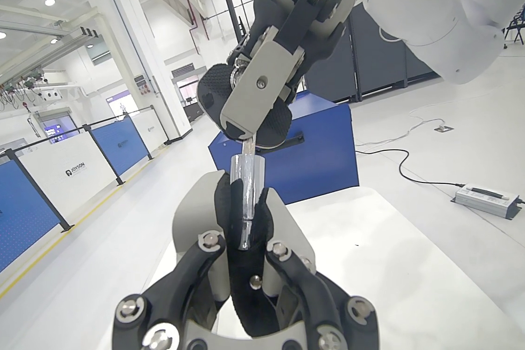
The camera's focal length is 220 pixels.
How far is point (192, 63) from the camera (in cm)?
673.1
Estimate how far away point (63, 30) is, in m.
4.372
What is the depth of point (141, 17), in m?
4.689
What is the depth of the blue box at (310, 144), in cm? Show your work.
Physical span ≈ 25.9 cm
Opposite edges: (260, 154), (352, 137)
Span in the image = √((352 − 260)² + (154 − 137)²) = 94 px
Distance from the camera = focal length × physical span / span in the image = 220 × 25.9 / 94 = 60.6 cm
